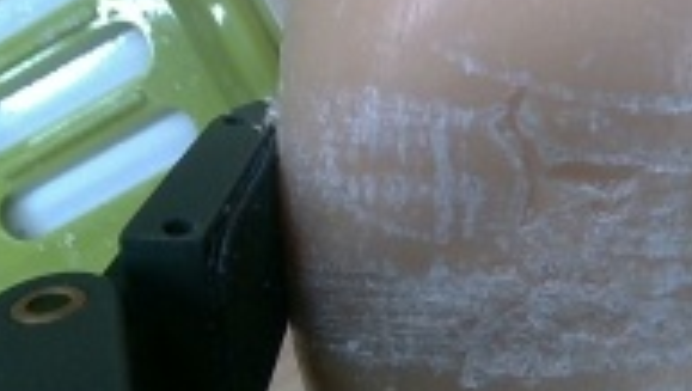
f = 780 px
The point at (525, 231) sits 2.7in from the camera.
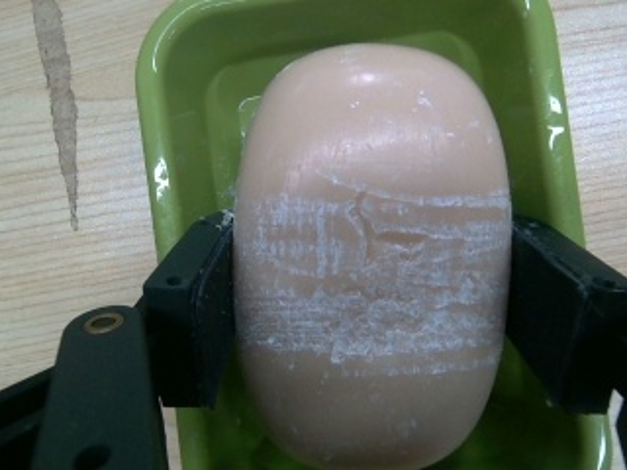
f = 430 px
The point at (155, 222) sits 3.9in from the camera.
